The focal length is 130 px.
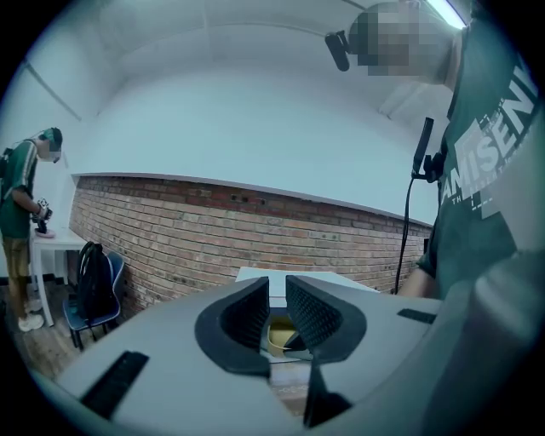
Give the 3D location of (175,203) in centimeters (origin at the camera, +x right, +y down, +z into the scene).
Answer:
(-67.4, -9.0, 76.1)

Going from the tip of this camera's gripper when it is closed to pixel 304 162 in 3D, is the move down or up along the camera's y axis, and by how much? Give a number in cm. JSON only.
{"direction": "up", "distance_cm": 41.5}

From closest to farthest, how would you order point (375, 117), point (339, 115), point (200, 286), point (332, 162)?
1. point (200, 286)
2. point (332, 162)
3. point (339, 115)
4. point (375, 117)

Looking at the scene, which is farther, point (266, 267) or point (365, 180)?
point (365, 180)

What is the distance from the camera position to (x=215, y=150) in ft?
2.38

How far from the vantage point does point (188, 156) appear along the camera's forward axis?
69.3 cm

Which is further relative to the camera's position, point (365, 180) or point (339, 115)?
point (339, 115)

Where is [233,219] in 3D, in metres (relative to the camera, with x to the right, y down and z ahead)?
(-0.257, 0.020, 0.805)

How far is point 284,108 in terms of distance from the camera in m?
0.87

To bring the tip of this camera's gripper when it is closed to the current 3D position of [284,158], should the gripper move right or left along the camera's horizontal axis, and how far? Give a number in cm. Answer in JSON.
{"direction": "right", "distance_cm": 6.4}

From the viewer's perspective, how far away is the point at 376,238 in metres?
0.95

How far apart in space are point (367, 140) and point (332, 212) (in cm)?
86.3

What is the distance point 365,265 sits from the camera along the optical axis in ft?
2.93

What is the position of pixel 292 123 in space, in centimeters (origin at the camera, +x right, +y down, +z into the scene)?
(14.3, -70.6, 85.4)

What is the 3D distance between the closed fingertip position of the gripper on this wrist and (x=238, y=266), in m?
0.74

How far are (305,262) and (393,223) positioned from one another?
104.3 centimetres

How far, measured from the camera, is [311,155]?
83.0cm

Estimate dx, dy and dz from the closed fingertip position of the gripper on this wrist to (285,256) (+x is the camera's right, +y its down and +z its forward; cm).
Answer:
(7.0, 21.1, 70.2)

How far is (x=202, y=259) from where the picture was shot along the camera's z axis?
2.396 feet

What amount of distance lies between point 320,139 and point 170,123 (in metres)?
1.18

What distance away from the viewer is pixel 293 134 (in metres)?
0.84

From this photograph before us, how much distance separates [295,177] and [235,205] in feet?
1.39

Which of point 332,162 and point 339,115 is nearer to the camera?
point 332,162

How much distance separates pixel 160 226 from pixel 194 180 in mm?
413

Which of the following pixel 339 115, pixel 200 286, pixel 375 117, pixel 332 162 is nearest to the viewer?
pixel 200 286

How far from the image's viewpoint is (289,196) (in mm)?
886

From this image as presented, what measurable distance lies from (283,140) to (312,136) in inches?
9.41
